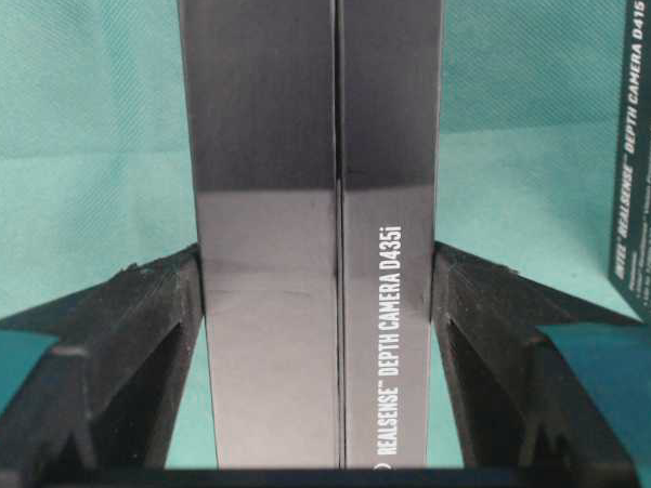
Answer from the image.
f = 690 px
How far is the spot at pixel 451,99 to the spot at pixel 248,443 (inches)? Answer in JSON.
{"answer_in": 5.7}
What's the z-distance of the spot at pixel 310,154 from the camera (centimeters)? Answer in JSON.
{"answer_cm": 13.8}
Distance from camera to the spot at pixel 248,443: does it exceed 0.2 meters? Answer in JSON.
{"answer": false}
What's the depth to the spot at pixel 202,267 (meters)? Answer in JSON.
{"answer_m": 0.147}
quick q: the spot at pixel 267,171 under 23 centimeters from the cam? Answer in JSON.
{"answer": true}
